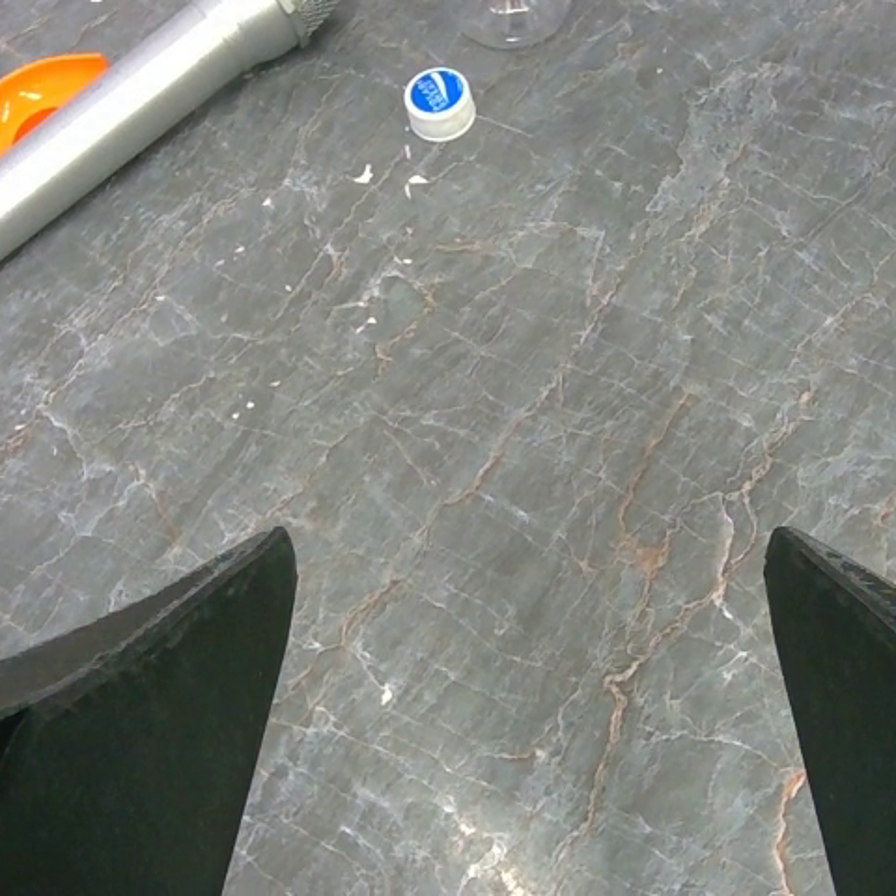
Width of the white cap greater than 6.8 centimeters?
no
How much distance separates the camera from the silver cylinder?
36.3 centimeters
